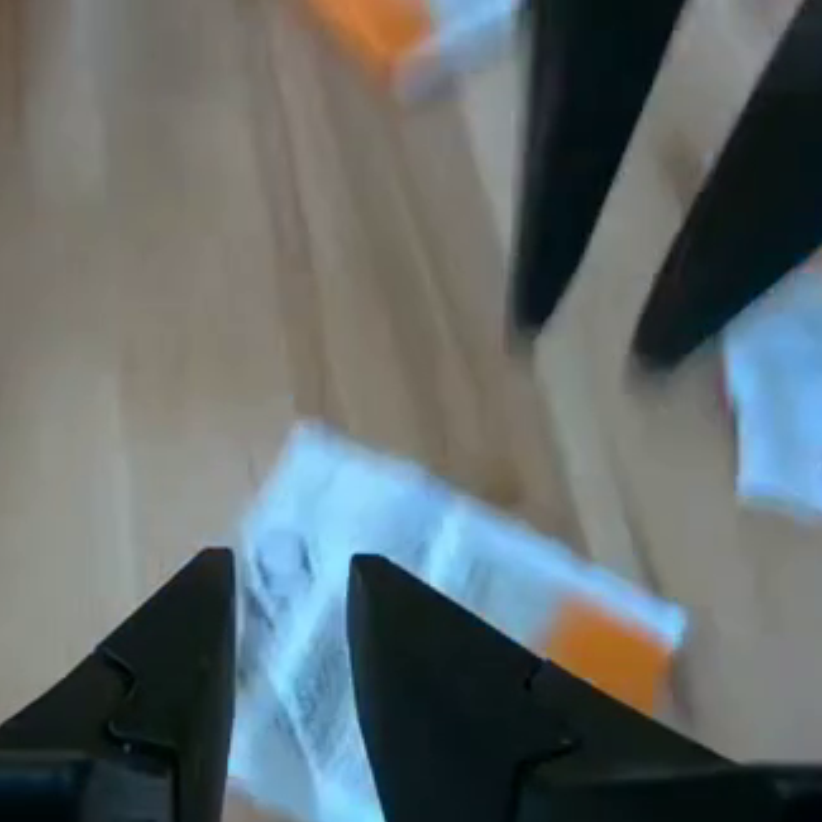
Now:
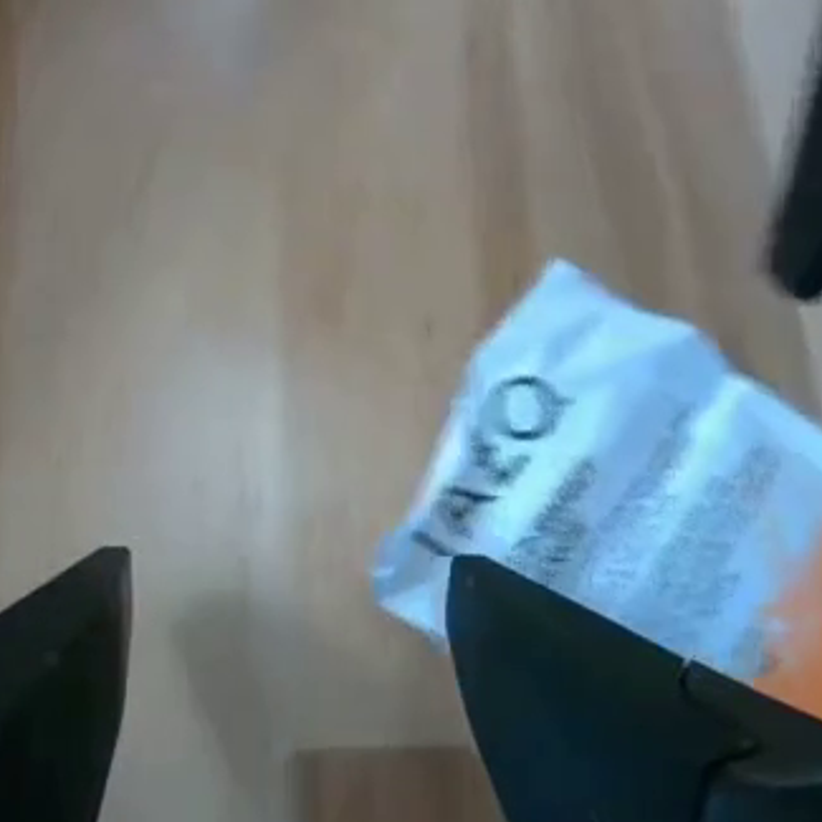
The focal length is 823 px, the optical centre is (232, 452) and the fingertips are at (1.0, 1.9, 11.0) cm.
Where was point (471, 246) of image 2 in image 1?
[288, 410]
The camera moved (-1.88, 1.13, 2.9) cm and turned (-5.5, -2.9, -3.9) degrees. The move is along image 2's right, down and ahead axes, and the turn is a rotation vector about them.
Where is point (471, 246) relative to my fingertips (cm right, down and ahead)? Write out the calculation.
Same point in image 1: (288, 410)
Lens distortion: small
Without the rotation = (288, 410) rotated by (5.5, 2.9, 3.9) degrees = (336, 335)
Disparity in x = 336 - 471 = -135 px
Pixels from centre = 336 - 232 = 104 px
Depth = (focal length · move right - pixels from centre · move ahead) / disparity = (823 · (-1.88) - 104 · 2.9) / (-135) = (-1547.24 - 301.6) / (-135) = -1848.84 / (-135) = 13.7 cm
Right of the camera = (x - centre x) · depth / focal length = (471 - 232) · 13.7 / 823 = 4.0 cm
Down from the camera = (y - centre y) · depth / focal length = (246 - 452) · 13.7 / 823 = -3.4 cm
From the fingertips = (right, down, depth) - fingertips = (4.0, -3.4, 13.7) - (1.0, 1.9, 11.0) = (3.0, -5.3, 2.7) cm
Is that point where the fingertips would close? no
